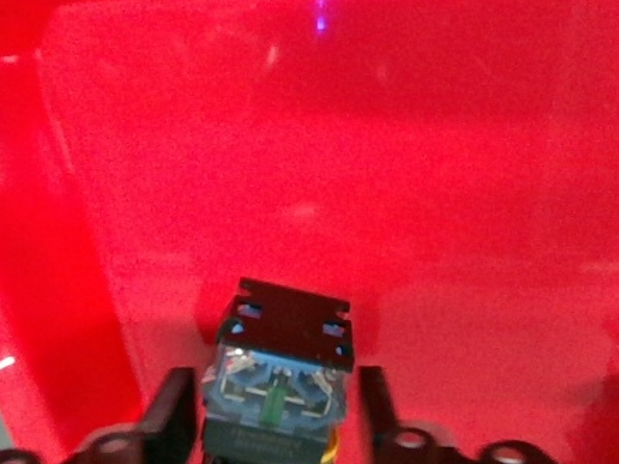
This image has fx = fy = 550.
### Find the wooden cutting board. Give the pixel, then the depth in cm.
The camera can't see the wooden cutting board from here.

### For the spot at (114, 279) and the spot at (97, 52), which is farther from the camera?
the spot at (114, 279)

### How far does the spot at (363, 92) sit from the tray floor at (420, 151)?
around 2.0 centimeters

